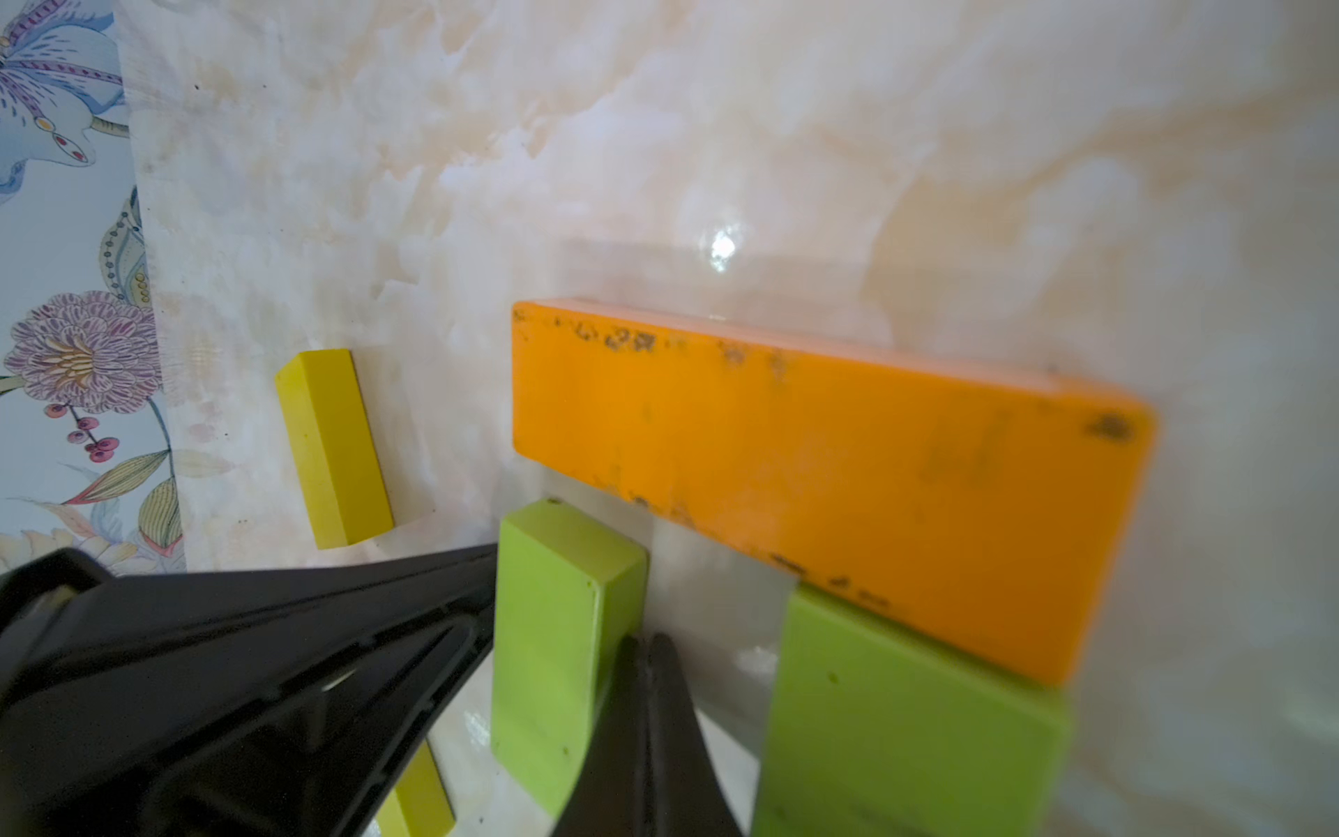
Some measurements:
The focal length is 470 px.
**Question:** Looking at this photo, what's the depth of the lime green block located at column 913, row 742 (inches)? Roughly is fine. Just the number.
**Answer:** 2

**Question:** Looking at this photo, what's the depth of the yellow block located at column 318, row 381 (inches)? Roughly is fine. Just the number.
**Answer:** 6

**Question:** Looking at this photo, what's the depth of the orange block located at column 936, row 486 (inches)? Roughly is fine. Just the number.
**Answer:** 2

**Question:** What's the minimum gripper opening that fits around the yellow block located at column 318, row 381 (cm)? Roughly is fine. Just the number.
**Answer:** 3

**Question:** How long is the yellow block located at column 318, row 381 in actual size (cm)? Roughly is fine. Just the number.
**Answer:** 6

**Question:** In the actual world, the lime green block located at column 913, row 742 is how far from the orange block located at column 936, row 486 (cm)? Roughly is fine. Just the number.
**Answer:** 3

